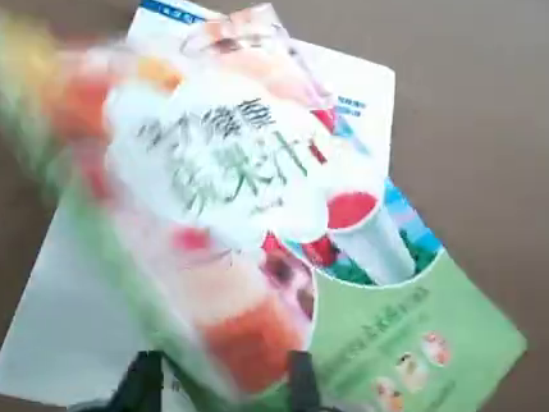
How far apart are the jaw tips and the book at <251, 349>? A rough figure will do. Use a full sentence.
=> Measured from the fingertips, the book at <251, 349> is 57 mm away.
